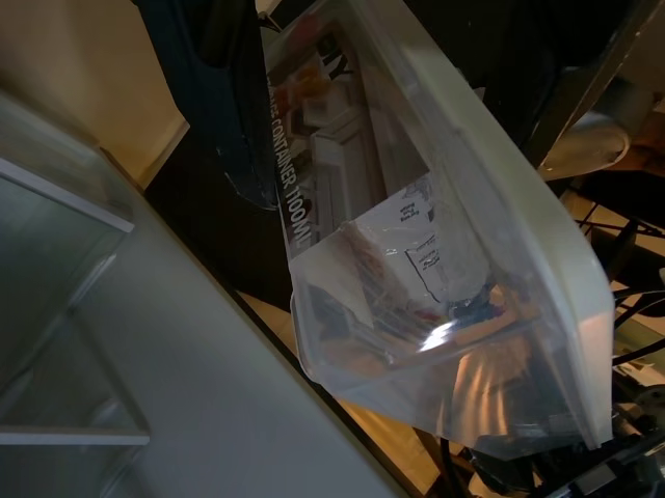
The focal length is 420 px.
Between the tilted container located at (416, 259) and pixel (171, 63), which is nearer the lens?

pixel (171, 63)

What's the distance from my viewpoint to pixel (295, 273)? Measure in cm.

11 centimetres

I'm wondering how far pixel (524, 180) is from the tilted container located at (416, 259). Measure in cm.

3 centimetres

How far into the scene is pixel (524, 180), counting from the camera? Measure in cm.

7 centimetres

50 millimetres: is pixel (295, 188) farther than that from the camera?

yes

